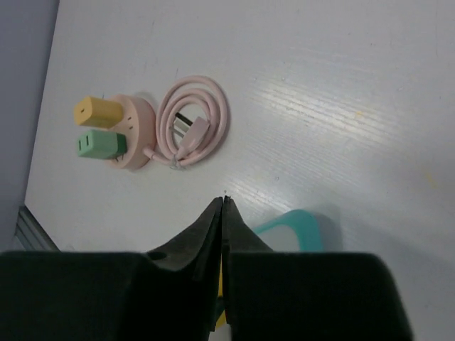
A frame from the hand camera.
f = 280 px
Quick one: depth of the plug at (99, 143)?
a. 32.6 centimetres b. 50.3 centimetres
a. 32.6 centimetres
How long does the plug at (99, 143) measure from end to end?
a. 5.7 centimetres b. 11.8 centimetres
a. 5.7 centimetres
